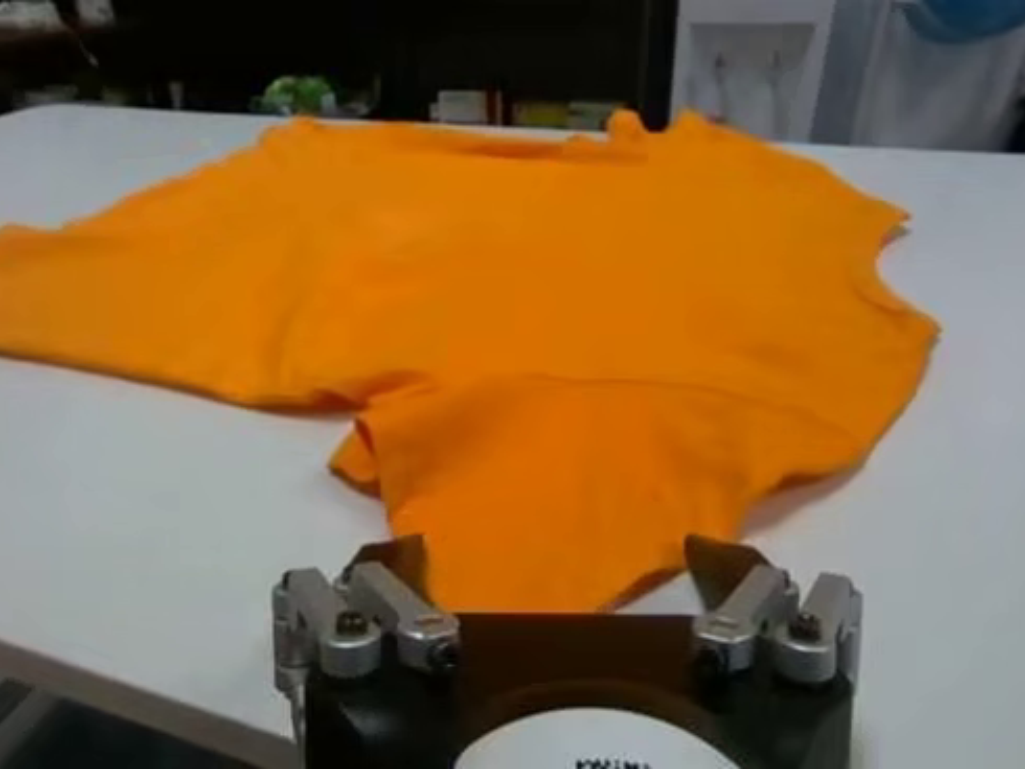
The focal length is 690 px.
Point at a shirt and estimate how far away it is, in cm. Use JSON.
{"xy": [475, 293], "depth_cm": 37.8}
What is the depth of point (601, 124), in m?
1.782
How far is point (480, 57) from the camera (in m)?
1.907
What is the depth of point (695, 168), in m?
0.527
